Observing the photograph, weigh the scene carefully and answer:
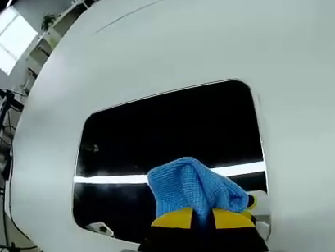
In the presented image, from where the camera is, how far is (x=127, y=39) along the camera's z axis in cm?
31.2

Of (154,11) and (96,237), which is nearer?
(96,237)

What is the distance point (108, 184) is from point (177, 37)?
227 mm

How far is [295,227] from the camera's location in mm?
88

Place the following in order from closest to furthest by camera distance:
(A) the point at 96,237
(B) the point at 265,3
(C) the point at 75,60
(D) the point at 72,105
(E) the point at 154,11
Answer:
(A) the point at 96,237 < (B) the point at 265,3 < (D) the point at 72,105 < (E) the point at 154,11 < (C) the point at 75,60

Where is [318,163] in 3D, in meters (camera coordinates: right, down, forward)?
(0.123, 0.031, 0.099)

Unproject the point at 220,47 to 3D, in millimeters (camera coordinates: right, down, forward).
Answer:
(65, -102, 197)

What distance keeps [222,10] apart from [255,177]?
0.885ft

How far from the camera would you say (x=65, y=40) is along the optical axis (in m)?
0.631

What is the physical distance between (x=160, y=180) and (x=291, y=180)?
0.343 feet

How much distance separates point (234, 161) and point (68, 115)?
0.292m

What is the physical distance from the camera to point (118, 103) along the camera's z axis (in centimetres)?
22.7

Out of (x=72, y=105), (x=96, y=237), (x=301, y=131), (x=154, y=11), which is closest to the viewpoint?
(x=301, y=131)

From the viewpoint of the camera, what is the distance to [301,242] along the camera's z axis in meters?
0.080

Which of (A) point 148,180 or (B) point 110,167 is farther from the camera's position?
(B) point 110,167

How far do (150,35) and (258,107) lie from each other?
0.766ft

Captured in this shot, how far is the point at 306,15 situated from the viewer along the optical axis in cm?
16.4

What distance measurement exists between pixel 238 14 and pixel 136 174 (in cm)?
27.2

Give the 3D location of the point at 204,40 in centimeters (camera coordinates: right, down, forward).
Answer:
(4.8, -11.9, 21.4)

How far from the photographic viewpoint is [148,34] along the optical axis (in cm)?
28.4

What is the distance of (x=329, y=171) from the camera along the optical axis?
0.301 ft

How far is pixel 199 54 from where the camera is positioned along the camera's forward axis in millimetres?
206

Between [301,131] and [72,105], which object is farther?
[72,105]
